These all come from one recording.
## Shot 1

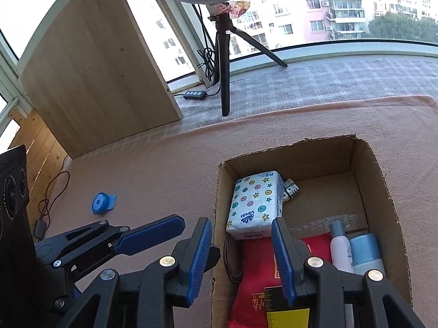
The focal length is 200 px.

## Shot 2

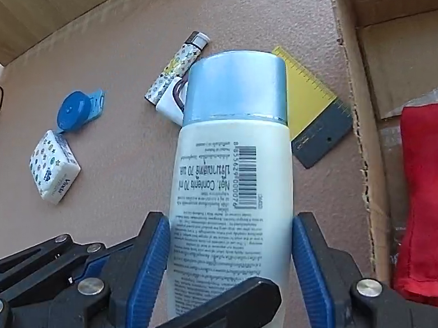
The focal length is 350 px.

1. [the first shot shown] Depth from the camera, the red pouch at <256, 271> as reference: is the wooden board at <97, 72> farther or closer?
Farther.
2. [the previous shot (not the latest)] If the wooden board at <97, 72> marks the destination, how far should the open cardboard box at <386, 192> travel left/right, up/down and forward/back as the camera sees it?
46.9 cm left / 24.7 cm up / 19.1 cm forward.
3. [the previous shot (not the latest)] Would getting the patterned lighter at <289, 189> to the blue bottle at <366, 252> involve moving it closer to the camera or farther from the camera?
Closer.
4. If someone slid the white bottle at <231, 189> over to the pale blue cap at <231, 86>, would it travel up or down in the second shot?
Up.
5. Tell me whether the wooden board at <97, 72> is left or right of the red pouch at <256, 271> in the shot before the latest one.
Left.
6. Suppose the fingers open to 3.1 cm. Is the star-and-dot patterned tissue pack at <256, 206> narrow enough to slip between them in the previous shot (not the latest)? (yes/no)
No.
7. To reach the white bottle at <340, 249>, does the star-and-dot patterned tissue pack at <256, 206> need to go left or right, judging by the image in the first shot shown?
Right.
